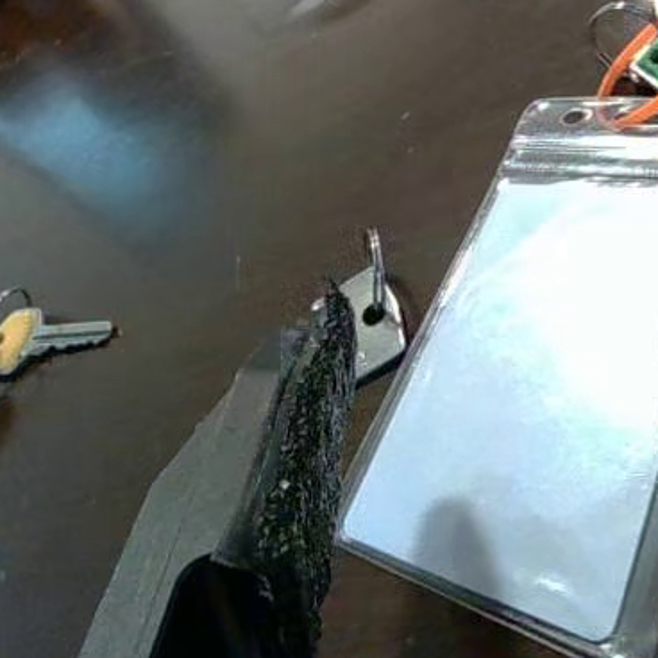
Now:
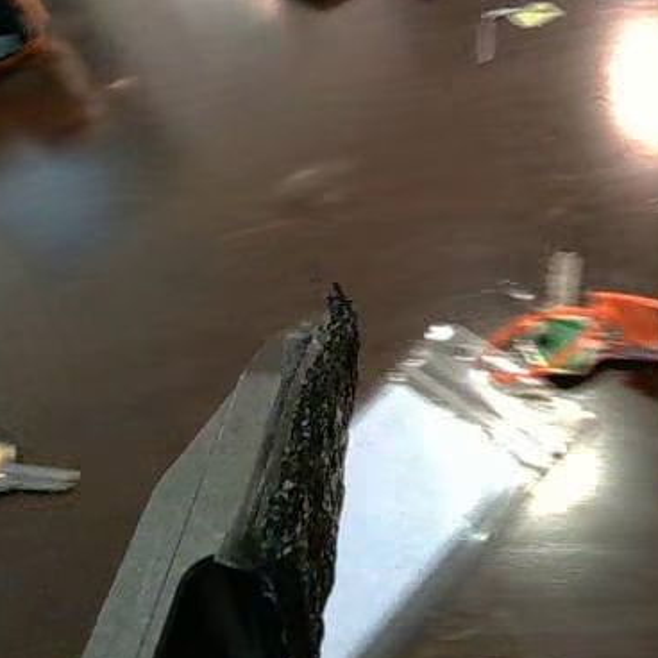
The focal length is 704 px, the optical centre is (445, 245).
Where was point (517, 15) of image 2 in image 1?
out of view
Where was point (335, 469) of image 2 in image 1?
on the gripper
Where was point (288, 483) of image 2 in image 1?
on the gripper
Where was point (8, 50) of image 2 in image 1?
out of view
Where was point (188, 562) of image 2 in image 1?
on the gripper
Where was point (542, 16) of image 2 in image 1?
out of view
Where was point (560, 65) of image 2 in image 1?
out of view
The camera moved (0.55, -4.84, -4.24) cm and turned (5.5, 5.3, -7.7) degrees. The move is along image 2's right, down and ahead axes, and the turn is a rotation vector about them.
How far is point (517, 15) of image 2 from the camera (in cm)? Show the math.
In image 1: out of view, so can't triangulate
Estimated depth ≈ 34.0 cm
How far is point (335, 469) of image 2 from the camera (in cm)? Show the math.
In image 1: it moves with the camera, so can't triangulate
Estimated depth ≈ 8.8 cm
